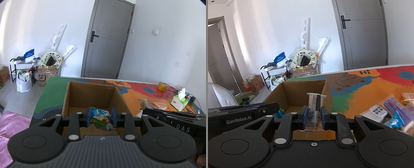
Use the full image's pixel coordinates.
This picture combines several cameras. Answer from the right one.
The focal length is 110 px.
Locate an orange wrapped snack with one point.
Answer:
(413, 98)

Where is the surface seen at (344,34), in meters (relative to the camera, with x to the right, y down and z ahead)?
(0.550, -0.808, 1.689)

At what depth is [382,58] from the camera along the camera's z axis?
5.657ft

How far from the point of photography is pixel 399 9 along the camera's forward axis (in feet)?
2.789

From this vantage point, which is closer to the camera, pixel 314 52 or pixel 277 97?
pixel 277 97

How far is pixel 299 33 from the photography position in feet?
6.012

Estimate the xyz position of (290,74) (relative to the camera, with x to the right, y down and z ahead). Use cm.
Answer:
(-38.5, -18.0, 207.1)

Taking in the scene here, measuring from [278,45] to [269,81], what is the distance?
81.1 cm

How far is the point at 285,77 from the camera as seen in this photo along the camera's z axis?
188.2 cm

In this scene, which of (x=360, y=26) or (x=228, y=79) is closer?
(x=360, y=26)

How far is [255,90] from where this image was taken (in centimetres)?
235.0

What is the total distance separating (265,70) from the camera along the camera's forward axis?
2.071 metres

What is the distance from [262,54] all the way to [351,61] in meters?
1.760

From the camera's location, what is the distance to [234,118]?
3.88 inches

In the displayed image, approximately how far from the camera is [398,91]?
12.63 inches

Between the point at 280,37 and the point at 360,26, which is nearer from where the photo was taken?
the point at 360,26

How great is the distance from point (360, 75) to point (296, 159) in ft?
1.681

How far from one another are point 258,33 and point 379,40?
227.9 centimetres

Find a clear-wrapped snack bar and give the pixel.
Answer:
(316, 104)
